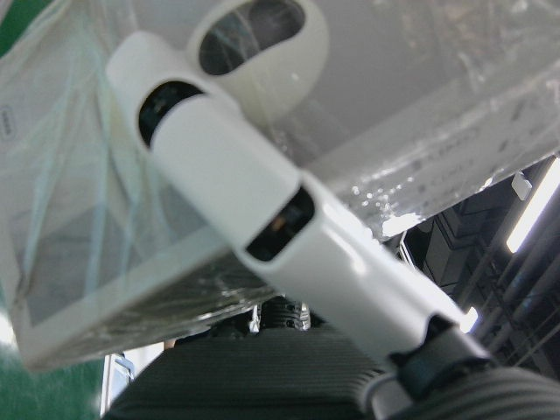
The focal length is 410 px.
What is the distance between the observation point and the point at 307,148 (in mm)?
101

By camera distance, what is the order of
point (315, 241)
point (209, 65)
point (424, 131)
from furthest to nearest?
1. point (209, 65)
2. point (424, 131)
3. point (315, 241)

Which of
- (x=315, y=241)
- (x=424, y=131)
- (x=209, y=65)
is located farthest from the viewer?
(x=209, y=65)

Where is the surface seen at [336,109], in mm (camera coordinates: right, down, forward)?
(14, -26, 101)

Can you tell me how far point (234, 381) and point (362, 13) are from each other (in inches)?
3.68

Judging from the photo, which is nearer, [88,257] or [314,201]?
[314,201]

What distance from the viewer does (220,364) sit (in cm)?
8.7

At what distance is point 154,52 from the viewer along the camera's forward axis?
0.10 metres

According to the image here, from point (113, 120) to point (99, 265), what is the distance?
43 millimetres

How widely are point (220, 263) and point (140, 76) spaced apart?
0.163ft

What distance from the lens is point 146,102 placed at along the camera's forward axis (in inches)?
3.46

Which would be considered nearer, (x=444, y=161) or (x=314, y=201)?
(x=314, y=201)

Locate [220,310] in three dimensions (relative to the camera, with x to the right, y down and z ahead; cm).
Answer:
(-2.1, 3.4, 14.3)

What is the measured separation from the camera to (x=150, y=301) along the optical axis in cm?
11.1

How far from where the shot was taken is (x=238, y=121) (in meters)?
0.08

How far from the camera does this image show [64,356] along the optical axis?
0.12m

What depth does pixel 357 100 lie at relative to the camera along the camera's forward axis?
0.330 ft

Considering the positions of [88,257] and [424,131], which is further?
[88,257]

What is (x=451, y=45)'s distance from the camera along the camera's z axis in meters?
0.10

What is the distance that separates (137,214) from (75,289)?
3.0 cm

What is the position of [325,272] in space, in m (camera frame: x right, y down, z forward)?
(0.008, 0.011, 0.075)

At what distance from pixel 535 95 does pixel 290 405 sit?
92mm

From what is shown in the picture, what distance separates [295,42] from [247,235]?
0.06m
